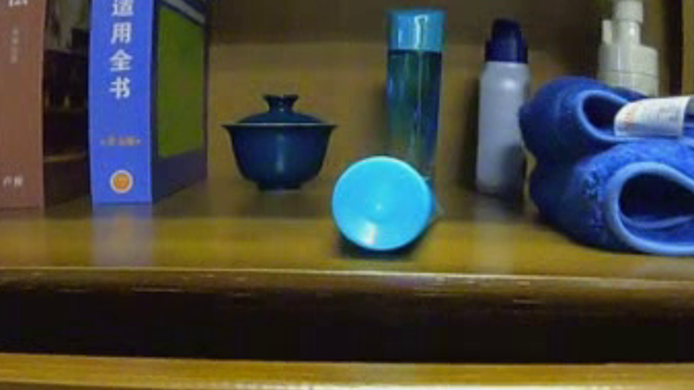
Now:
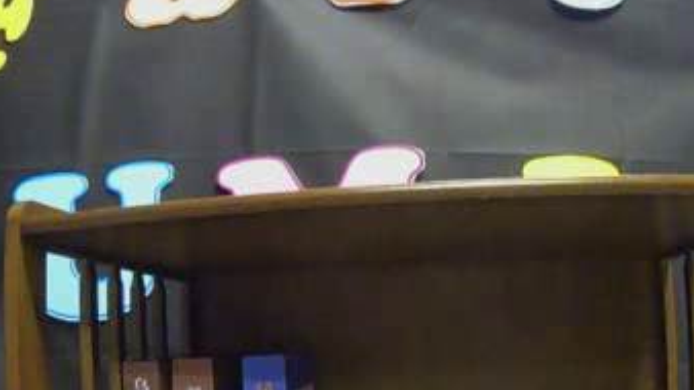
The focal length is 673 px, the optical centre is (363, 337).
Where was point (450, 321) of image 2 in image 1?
out of view
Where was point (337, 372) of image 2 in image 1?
out of view
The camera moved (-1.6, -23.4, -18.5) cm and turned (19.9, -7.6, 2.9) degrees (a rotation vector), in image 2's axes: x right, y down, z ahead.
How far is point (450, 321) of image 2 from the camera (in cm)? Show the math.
Match in image 1: out of view, so can't triangulate
Depth: about 72.5 cm
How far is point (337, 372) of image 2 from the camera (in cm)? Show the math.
Match in image 1: out of view, so can't triangulate
Depth: about 74.0 cm
